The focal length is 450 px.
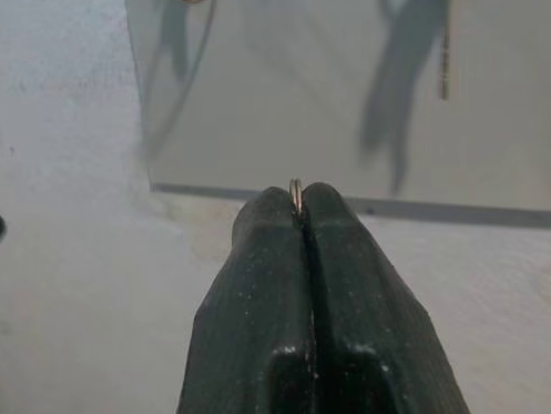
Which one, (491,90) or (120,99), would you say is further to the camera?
(120,99)

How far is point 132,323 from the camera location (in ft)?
1.141

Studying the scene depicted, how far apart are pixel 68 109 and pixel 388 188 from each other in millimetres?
212

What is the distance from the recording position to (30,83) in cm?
29.2

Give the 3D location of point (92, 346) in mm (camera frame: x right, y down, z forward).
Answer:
(-154, 118, 375)

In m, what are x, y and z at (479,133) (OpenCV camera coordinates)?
(0.097, -0.035, 0.214)

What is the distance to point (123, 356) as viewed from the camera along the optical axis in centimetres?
36.7

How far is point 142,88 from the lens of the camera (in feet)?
0.860

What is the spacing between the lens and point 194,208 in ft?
0.934

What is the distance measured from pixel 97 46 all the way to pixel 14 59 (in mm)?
72

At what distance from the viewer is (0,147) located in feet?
1.058

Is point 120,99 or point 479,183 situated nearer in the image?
point 479,183

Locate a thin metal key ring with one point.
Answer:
(295,189)

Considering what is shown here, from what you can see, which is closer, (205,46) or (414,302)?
(414,302)

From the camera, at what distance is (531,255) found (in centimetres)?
23.2

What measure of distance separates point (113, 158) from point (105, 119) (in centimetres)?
2.6

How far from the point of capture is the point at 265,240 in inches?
2.91

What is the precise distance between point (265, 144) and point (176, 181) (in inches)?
2.65
